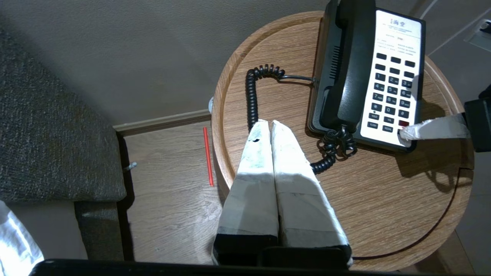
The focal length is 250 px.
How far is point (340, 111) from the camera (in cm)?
30.7
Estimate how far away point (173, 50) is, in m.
0.56
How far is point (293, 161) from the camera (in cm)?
9.9
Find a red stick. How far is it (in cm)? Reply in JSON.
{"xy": [205, 130], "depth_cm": 100.1}
